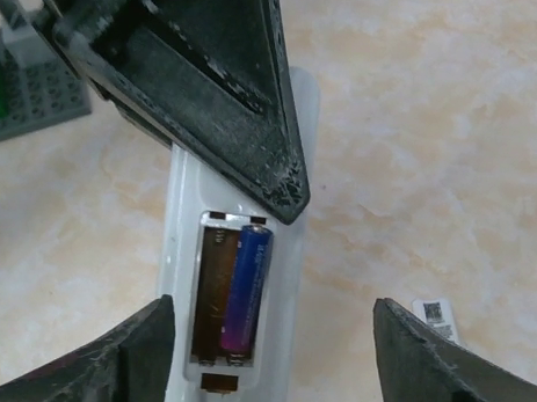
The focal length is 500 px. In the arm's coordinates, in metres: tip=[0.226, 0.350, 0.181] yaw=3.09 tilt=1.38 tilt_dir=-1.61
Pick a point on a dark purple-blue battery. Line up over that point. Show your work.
Dark purple-blue battery: pixel (254, 254)
Going straight down, the gripper lands at: (277, 335)
Error right in the picture ≈ -0.007 m
Error up in the picture ≈ 0.021 m
Picture right, in the arm's axes = (cos(yaw), sin(yaw)) = (cos(3.09), sin(3.09)) = (-0.999, 0.052)
Picture up, in the arm's axes = (-sin(yaw), cos(yaw)) = (-0.052, -0.999)
Move = error right * picture right + error up * picture up = -0.007 * (-0.999, 0.052) + 0.021 * (-0.052, -0.999) = (0.006, -0.021) m
Goal = tip + move = (0.226, 0.350) + (0.006, -0.021) = (0.232, 0.329) m
Length of the move = sqrt(0.006^2 + (-0.021)^2) = 0.022 m
Lined up to begin with (within 0.02 m)? 0.022 >= 0.02, so no
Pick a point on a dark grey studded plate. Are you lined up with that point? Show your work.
Dark grey studded plate: pixel (45, 89)
Going straight down, the gripper lands at: (277, 335)
Error right in the picture ≈ -0.205 m
Error up in the picture ≈ 0.258 m
Picture right, in the arm's axes = (cos(yaw), sin(yaw)) = (cos(3.09), sin(3.09)) = (-0.999, 0.052)
Picture up, in the arm's axes = (-sin(yaw), cos(yaw)) = (-0.052, -0.999)
Move = error right * picture right + error up * picture up = -0.205 * (-0.999, 0.052) + 0.258 * (-0.052, -0.999) = (0.191, -0.268) m
Goal = tip + move = (0.226, 0.350) + (0.191, -0.268) = (0.417, 0.082) m
Length of the move = sqrt(0.191^2 + (-0.268)^2) = 0.329 m
Lined up (within 0.02 m)? 0.329 >= 0.02, so no
